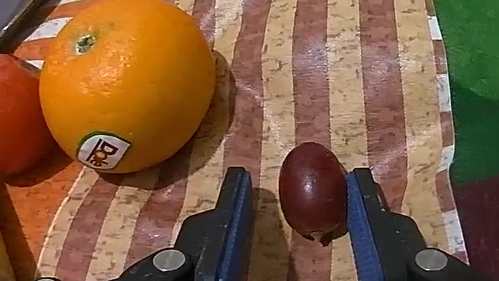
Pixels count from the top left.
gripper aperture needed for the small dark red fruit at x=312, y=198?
Approx. 1.9 centimetres
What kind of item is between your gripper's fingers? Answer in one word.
Grape
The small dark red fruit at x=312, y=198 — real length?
Approx. 2.8 centimetres
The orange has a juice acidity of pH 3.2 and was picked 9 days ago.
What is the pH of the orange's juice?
The orange's juice has a pH of 3.2.
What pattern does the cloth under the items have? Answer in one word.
Striped
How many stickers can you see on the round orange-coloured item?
There is one sticker on it.
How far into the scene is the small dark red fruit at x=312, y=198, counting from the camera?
Approx. 10.7 centimetres
